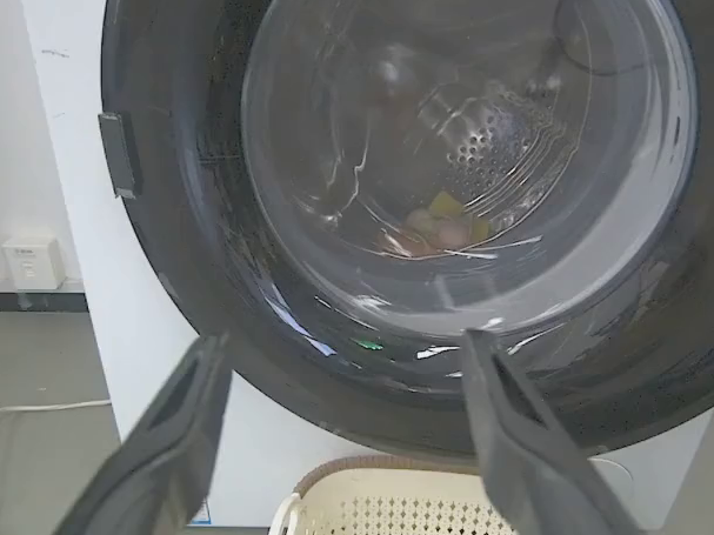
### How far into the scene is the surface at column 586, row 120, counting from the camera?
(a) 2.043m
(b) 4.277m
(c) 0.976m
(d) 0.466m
d

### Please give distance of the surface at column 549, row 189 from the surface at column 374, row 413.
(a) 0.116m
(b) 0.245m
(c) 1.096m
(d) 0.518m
b

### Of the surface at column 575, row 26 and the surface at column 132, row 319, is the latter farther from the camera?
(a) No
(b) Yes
b

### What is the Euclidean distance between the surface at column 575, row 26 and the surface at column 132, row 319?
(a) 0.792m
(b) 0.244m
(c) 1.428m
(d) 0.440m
d

